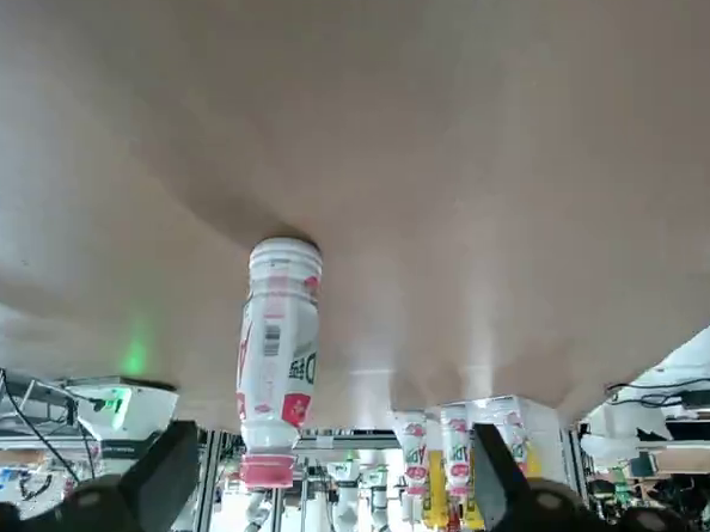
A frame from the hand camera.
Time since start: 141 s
Q: Give the depth of the surface at (73, 222) relative to the camera. Use m. Number only.
A: 0.398
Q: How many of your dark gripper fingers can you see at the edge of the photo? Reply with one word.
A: Two
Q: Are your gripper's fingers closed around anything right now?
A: No, the gripper's fingers are apart with nothing held between them.
Q: what depth is the surface at (178, 42) at
Use m. Number only.
A: 0.240
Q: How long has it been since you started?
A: 141 seconds
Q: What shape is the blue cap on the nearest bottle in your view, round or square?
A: Pink
Q: Determine whether the bottle seen at (276, 356) is positioned at a distance of less than 0.2 meters from the camera.
A: No.
